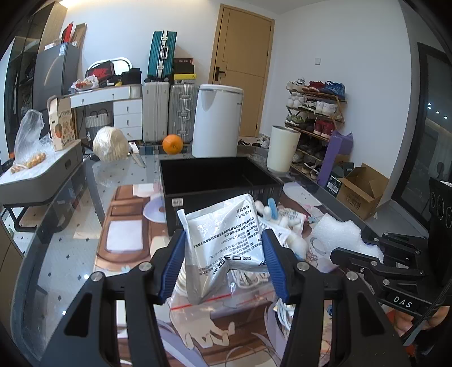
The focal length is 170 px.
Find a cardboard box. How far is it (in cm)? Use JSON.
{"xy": [359, 189], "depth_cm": 101.4}
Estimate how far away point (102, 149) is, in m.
0.383
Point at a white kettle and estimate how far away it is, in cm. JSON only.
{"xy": [216, 121], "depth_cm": 45.9}
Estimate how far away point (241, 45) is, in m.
1.925
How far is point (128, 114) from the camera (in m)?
1.592
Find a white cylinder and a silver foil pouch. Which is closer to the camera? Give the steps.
White cylinder: at (282, 148), depth ≈ 44.4 cm
Silver foil pouch: at (223, 234), depth ≈ 12.8 cm
Depths: 12.8 < 44.4
Closer to the camera: silver foil pouch
